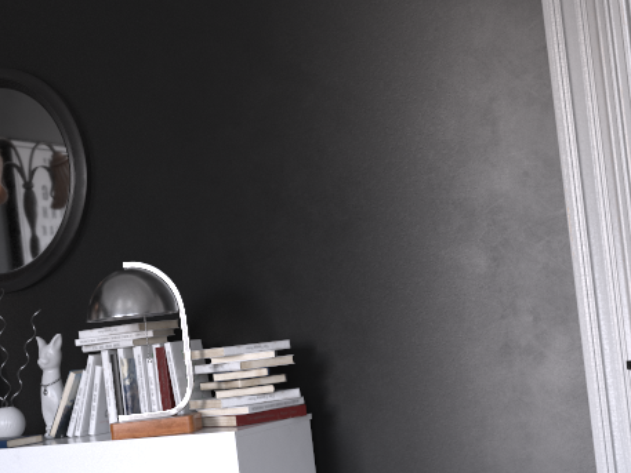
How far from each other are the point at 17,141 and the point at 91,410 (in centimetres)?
123

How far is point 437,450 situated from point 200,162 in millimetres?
1384

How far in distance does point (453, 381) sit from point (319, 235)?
2.32 ft

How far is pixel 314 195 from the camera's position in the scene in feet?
14.5

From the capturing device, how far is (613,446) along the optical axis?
156 inches

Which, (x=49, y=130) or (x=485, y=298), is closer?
(x=485, y=298)

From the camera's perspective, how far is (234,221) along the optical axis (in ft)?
14.9

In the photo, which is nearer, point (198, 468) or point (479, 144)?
point (198, 468)

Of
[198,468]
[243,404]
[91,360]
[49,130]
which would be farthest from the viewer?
[49,130]

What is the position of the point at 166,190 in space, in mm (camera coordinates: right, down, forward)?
(-570, -175, 4685)

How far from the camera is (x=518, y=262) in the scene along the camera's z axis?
13.5 feet

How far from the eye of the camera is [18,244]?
4.94m

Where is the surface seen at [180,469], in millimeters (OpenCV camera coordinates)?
(-432, 749, 3874)

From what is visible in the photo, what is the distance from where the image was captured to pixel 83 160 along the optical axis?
15.8 ft

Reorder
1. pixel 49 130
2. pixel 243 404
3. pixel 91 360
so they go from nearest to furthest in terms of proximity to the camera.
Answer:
pixel 243 404 < pixel 91 360 < pixel 49 130

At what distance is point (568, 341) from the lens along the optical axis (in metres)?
4.03

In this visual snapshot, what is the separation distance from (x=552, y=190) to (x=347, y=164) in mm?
725

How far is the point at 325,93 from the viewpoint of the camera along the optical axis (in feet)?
14.5

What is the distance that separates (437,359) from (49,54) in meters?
2.01

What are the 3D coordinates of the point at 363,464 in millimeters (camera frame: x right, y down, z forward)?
(172, 805, 4317)

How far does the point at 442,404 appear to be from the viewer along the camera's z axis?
4.21 meters

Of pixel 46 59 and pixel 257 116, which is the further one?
pixel 46 59

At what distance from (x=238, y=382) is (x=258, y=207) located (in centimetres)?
73
